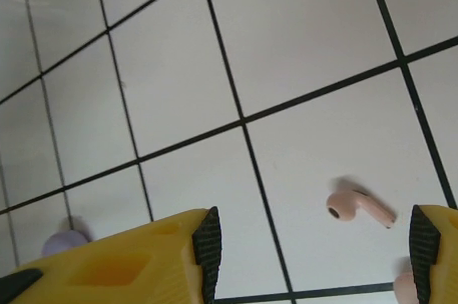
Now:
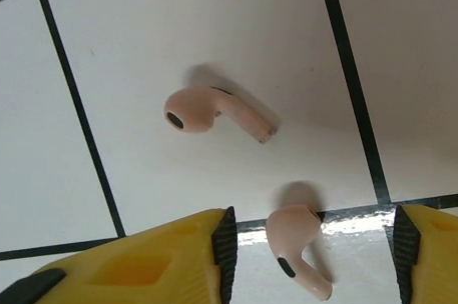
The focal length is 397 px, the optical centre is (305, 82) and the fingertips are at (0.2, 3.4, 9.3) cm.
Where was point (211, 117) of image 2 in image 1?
[354, 211]
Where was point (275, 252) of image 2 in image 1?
out of view
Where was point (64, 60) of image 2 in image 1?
[257, 172]
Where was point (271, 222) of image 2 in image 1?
[396, 284]
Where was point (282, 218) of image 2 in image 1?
[404, 281]
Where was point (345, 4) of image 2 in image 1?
[437, 139]
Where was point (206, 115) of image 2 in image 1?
[351, 209]
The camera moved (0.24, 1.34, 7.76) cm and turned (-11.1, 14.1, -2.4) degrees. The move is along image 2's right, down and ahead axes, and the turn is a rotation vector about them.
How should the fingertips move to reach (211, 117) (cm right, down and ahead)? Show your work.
Match in image 1: (354, 211)
Lens distortion: small
Without the rotation = (354, 211) rotated by (11.1, -14.1, 2.4) degrees = (252, 130)
Parallax in x = 252 - 211 = 41 px
Pixels from centre = 252 - 305 = -53 px
Depth = (focal length × move right - pixels from centre × move ahead) / parallax = (397 × 0.24 - (-53) × 7.76) / 41 = (95.28 - (-411.28)) / 41 = 506.56 / 41 = 12.4 cm
Right of the camera = (x - centre x) × depth / focal length = (211 - 305) × 12.4 / 397 = -2.9 cm
Down from the camera = (y - centre y) × depth / focal length = (117 - 82) × 12.4 / 397 = 1.1 cm
From the fingertips = (right, down, depth) - fingertips = (-2.9, 1.1, 12.4) - (0.2, 3.4, 9.3) = (-3.1, -2.3, 3.1) cm
Would the fingertips close on that exact spot? no
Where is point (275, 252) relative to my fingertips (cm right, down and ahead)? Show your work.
Match in image 1: out of view, so can't triangulate
Depth ≈ 11.8 cm
Right of the camera = (x - centre x) × depth / focal length = (275 - 305) × 11.8 / 397 = -0.9 cm
Down from the camera = (y - centre y) × depth / focal length = (252 - 82) × 11.8 / 397 = 5.1 cm
From the fingertips = (right, down, depth) - fingertips = (-0.9, 5.1, 11.8) - (0.2, 3.4, 9.3) = (-1.1, 1.7, 2.5) cm
Would the fingertips close on that exact spot? no
